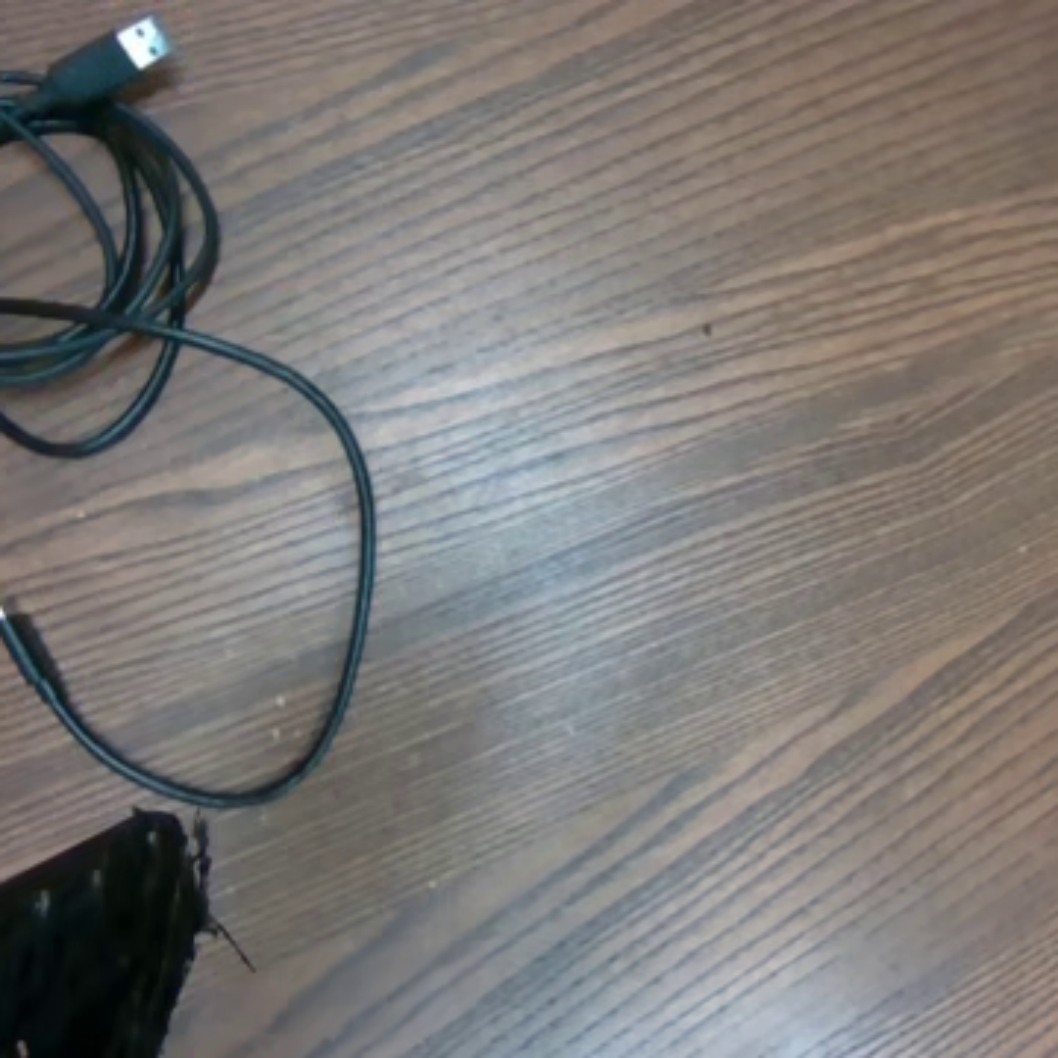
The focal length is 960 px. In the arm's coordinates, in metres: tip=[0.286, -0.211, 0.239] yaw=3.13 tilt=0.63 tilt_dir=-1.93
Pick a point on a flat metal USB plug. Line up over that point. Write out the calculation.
Flat metal USB plug: at (145, 48)
Where the gripper would land: (488, 713)
Offset right in the image ≈ -0.119 m
Offset up in the image ≈ 0.214 m
Image right, in the arm's axes = (cos(yaw), sin(yaw)) = (cos(3.13), sin(3.13)) = (-1.000, 0.012)
Image up, in the arm's axes = (-sin(yaw), cos(yaw)) = (-0.012, -1.000)
Move = offset right × image right + offset up × image up = -0.119 × (-1.000, 0.012) + 0.214 × (-0.012, -1.000) = (0.116, -0.215) m
New position = tip + move = (0.286, -0.211) + (0.116, -0.215) = (0.402, -0.426) m
Distance to move = √(0.116² + (-0.215)²) = 0.244 m
Lined up already (within 0.02 m)? 0.244 ≥ 0.02, so no
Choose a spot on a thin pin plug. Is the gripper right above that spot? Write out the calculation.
Thin pin plug: at (4, 615)
Where the gripper would land: (488, 713)
Offset right in the image ≈ -0.151 m
Offset up in the image ≈ 0.030 m
Image right, in the arm's axes = (cos(yaw), sin(yaw)) = (cos(3.13), sin(3.13)) = (-1.000, 0.012)
Image up, in the arm's axes = (-sin(yaw), cos(yaw)) = (-0.012, -1.000)
Move = offset right × image right + offset up × image up = -0.151 × (-1.000, 0.012) + 0.030 × (-0.012, -1.000) = (0.151, -0.032) m
New position = tip + move = (0.286, -0.211) + (0.151, -0.032) = (0.437, -0.243) m
Distance to move = √(0.151² + (-0.032)²) = 0.154 m
Lined up (within 0.02 m)? 0.154 ≥ 0.02, so no
